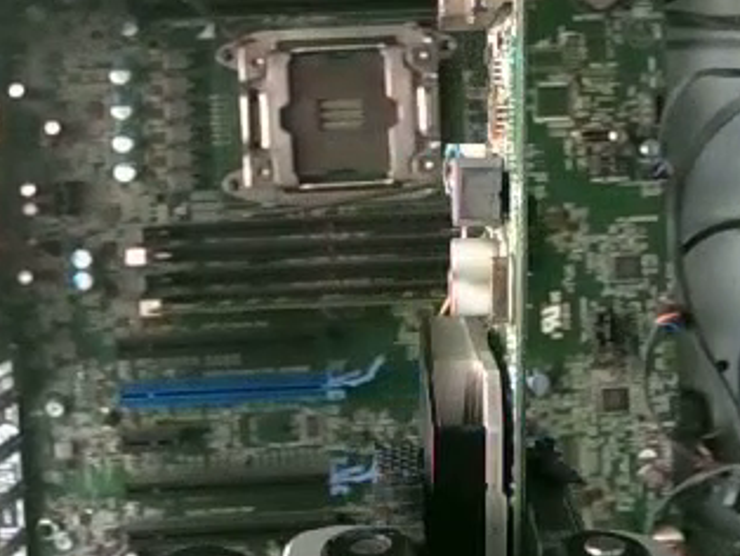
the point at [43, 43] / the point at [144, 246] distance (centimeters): 9.8
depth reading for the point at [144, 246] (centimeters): 39.9
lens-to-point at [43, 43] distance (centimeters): 40.0
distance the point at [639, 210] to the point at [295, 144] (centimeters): 15.2
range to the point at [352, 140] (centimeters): 39.7
